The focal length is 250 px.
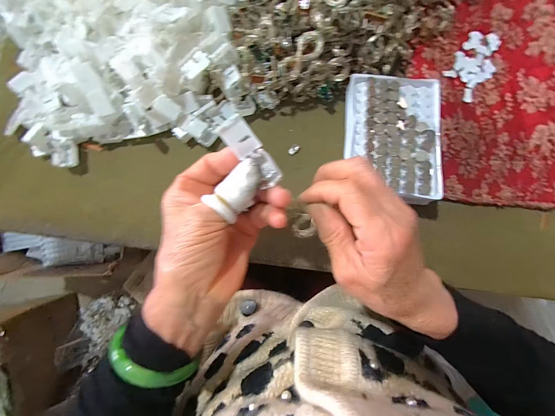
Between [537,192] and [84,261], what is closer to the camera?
[537,192]

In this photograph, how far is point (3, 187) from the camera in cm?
26.5

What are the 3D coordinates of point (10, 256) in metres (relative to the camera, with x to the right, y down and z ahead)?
(-0.800, 0.146, 0.761)

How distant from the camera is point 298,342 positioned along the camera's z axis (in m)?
0.205

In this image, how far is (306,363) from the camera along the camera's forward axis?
0.194 meters

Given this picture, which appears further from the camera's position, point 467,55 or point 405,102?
point 467,55

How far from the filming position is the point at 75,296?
0.929 meters

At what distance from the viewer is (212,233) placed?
0.165 metres

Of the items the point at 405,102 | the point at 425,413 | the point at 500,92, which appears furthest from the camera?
the point at 500,92

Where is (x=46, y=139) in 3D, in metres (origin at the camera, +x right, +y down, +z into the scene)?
(-0.243, -0.072, 0.267)

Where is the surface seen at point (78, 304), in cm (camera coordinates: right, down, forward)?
(-73.9, 35.7, 94.3)

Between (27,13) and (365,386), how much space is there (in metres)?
0.473

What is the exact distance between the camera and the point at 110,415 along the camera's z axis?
0.708 ft

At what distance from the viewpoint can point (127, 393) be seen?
227 millimetres

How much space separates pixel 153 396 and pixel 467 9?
549 mm

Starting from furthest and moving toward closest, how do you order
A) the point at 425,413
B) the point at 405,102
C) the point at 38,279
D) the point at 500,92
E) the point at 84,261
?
the point at 38,279
the point at 84,261
the point at 500,92
the point at 405,102
the point at 425,413

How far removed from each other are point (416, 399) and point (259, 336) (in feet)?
0.499

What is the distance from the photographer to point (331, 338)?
21.0 centimetres

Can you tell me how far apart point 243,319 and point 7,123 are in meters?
0.341

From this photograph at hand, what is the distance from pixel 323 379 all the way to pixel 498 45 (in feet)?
1.329

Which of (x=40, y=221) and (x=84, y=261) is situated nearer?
(x=40, y=221)

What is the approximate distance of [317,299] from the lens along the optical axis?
307 mm

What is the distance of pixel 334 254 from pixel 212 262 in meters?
0.087
